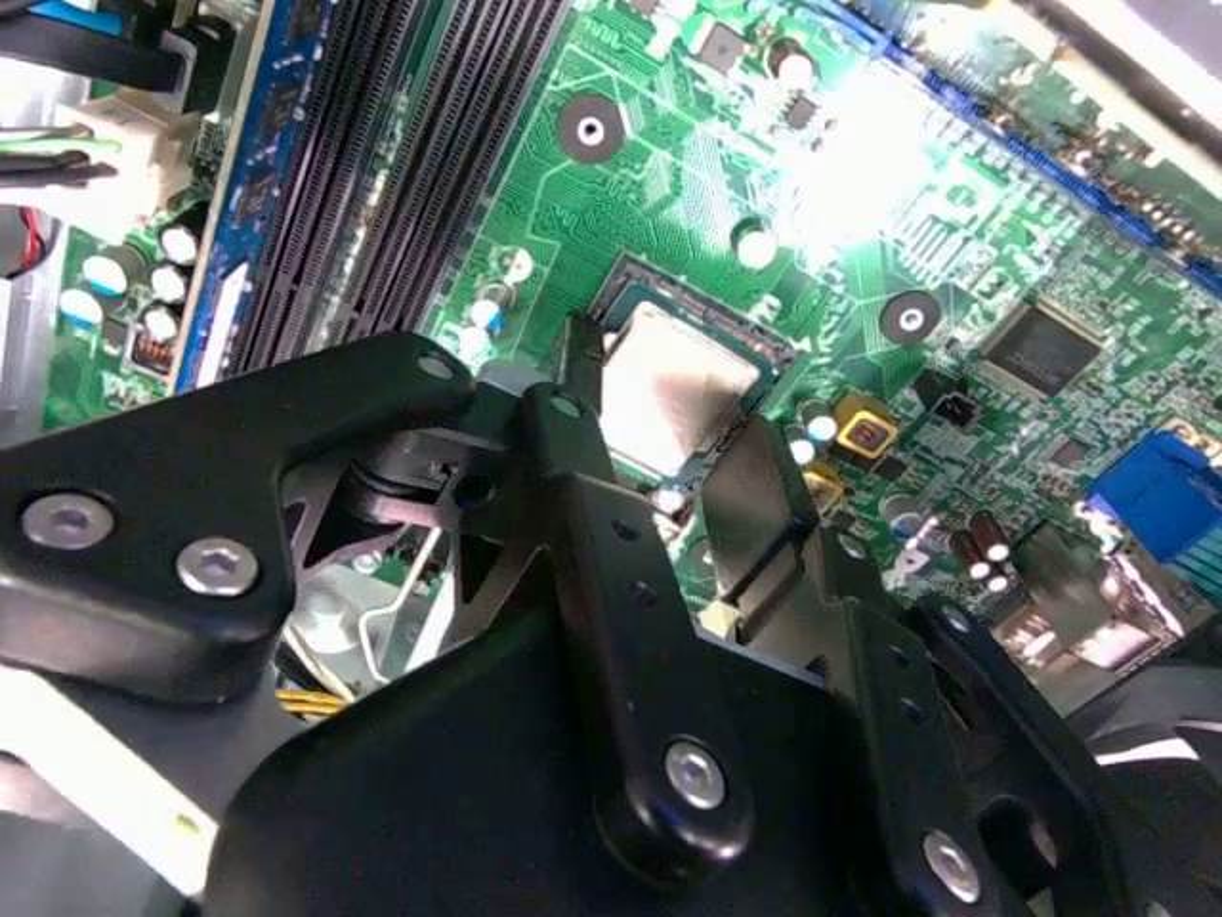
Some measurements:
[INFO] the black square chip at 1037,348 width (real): 1.6 cm.
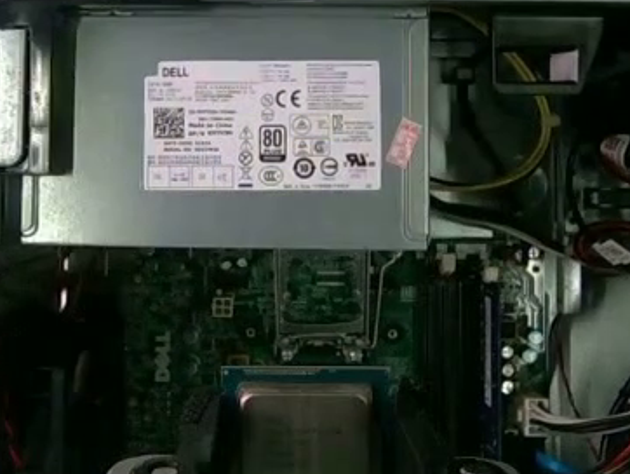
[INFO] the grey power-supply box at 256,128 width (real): 7.7 cm.
